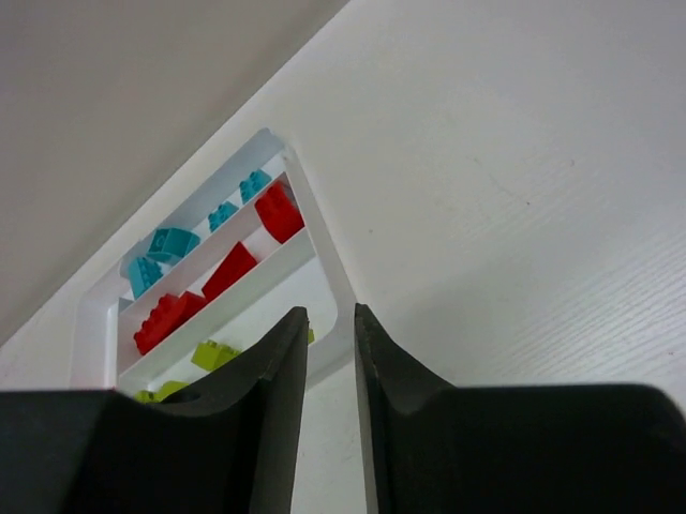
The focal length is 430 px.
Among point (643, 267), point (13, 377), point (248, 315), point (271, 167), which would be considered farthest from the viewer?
point (13, 377)

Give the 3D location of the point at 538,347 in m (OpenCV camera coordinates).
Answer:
(0.113, 0.051, 0.246)

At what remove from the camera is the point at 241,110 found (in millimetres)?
570

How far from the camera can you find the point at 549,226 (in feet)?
0.884

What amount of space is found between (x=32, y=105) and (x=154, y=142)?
0.472 feet

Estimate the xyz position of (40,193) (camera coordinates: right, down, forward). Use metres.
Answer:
(-0.438, -0.096, 0.601)

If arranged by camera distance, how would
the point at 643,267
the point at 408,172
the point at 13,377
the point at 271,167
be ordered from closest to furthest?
the point at 643,267 → the point at 408,172 → the point at 271,167 → the point at 13,377

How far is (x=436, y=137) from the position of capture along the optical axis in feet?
1.155

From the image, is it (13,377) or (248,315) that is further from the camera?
(13,377)

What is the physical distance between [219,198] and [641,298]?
1.380 feet

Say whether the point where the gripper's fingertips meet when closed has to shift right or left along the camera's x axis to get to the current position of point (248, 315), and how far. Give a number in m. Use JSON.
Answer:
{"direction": "left", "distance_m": 0.086}

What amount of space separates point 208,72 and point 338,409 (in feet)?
1.530

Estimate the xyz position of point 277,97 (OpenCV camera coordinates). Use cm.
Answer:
(-8.5, -20.2, 52.7)

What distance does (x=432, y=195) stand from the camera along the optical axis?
0.331 meters

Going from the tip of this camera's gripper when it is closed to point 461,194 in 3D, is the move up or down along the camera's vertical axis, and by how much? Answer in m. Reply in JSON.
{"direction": "up", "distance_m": 0.068}

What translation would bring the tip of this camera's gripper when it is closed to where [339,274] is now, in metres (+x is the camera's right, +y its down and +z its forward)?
(0.000, -0.007, 0.193)

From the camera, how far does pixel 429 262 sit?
310mm

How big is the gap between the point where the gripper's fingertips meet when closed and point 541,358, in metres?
0.156

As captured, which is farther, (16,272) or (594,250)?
(16,272)

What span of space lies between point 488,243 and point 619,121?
0.112m

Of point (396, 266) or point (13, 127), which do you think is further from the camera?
point (13, 127)

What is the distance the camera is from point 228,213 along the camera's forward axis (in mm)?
448

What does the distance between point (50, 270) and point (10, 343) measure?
17.6 cm

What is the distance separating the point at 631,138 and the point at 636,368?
14.2 centimetres

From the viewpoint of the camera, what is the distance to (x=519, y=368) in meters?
0.247

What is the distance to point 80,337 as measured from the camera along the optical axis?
0.512 meters

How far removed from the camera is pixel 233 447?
2.66 inches
